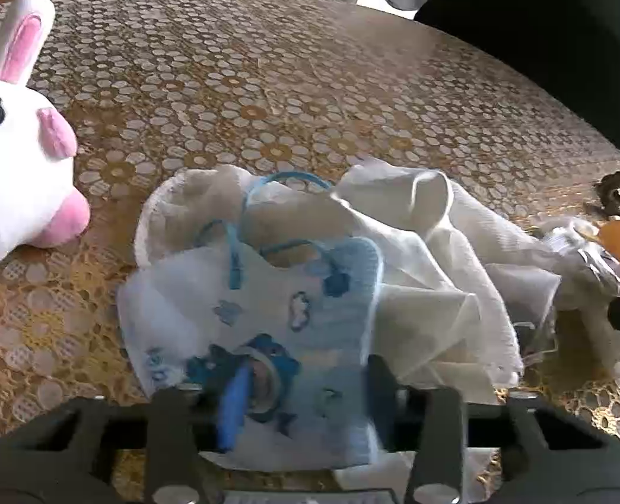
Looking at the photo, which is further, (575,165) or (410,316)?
(575,165)

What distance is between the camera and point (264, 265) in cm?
17.2

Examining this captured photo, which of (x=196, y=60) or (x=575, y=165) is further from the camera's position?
(x=575, y=165)

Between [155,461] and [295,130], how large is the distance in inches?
10.23

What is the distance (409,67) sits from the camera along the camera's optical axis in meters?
0.427

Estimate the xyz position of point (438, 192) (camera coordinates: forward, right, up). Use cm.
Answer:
(20.0, 6.0, 2.8)

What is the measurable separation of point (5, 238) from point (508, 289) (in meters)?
0.225

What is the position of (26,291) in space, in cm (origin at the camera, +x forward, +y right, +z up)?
(17.2, -12.9, -1.7)

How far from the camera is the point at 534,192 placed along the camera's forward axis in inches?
12.85

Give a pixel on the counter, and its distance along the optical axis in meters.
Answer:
(311, 90), 0.341 meters

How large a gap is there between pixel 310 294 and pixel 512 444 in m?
0.095

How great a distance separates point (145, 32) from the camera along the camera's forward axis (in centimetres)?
35.9

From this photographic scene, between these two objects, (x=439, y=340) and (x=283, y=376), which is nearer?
(x=283, y=376)

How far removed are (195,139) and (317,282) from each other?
0.514ft

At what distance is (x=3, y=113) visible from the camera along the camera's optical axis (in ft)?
0.442

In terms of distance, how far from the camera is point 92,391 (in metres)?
0.153

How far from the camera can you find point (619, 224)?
0.806ft

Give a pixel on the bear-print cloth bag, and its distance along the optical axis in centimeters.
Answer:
[264,333], 15.7 centimeters

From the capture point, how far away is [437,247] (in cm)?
19.0
